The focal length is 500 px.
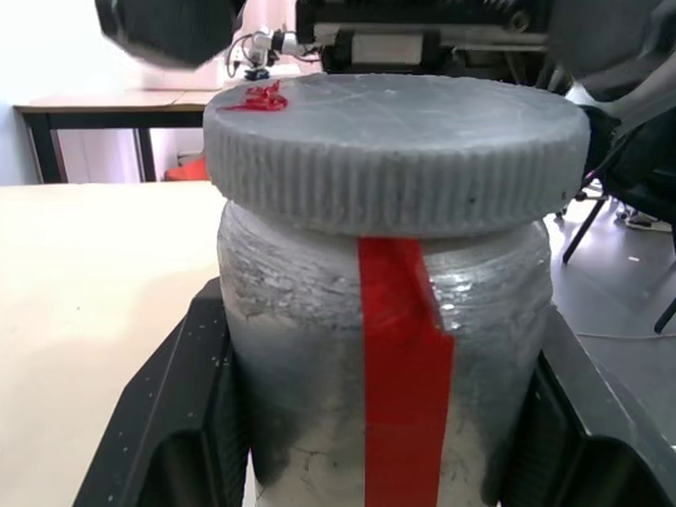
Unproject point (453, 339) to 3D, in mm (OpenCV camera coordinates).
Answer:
(13, 10, 58)

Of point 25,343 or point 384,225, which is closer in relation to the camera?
point 384,225

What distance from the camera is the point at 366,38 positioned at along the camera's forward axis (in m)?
0.125

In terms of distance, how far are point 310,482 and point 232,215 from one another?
1.49 inches

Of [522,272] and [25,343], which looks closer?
[522,272]

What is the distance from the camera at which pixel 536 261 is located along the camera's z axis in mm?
63

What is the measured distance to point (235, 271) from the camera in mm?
63

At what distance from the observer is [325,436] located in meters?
0.063

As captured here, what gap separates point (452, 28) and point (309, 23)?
3.5 cm

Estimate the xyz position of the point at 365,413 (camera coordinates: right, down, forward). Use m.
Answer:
(0.003, 0.019, 0.061)

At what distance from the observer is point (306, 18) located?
12.4 centimetres

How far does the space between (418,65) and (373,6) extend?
2.0 centimetres

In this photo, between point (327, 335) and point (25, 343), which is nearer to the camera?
point (327, 335)

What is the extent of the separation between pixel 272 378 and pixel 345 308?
0.049 feet

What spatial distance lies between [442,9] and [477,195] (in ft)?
0.270

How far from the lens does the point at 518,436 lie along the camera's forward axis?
70mm

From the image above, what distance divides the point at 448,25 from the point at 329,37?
1.17 inches

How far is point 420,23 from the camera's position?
11.9 cm

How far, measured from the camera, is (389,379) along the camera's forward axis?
0.059 meters

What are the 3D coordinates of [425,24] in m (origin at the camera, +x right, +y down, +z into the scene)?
(0.021, -0.055, 0.120)

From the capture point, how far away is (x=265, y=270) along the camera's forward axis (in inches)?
2.36
